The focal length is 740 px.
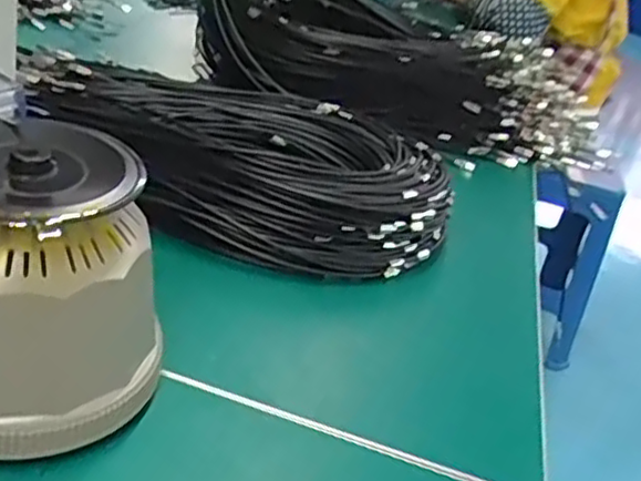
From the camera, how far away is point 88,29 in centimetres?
104.9

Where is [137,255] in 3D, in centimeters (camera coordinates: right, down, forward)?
(-10.1, 0.8, 41.0)

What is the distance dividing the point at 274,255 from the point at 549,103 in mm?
552

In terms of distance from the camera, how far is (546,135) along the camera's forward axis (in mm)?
991

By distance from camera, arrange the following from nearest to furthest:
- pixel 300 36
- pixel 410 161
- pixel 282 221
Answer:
pixel 282 221 → pixel 410 161 → pixel 300 36

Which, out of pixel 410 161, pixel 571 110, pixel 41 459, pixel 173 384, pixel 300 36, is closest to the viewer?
pixel 41 459

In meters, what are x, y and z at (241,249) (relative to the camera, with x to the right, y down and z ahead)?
(-0.065, 0.008, 0.614)

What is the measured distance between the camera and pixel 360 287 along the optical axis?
25.40 inches

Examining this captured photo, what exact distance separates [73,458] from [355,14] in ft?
2.749

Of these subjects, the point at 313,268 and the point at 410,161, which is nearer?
the point at 313,268

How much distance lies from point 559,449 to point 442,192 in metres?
1.331

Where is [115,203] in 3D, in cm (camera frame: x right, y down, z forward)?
(-10.8, -2.0, 39.0)

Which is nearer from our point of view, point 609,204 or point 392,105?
point 392,105

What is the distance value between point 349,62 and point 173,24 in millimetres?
415

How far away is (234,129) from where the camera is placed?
2.526ft

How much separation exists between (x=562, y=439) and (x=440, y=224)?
4.309 feet

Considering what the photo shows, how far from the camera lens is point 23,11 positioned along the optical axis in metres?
1.033

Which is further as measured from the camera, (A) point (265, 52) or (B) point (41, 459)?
(A) point (265, 52)

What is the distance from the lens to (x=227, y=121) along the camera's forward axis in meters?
0.768

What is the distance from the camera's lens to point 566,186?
5.345 feet

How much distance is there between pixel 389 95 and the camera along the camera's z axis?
3.094ft

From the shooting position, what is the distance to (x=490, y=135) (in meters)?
0.969

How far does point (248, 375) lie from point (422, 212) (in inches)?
8.73
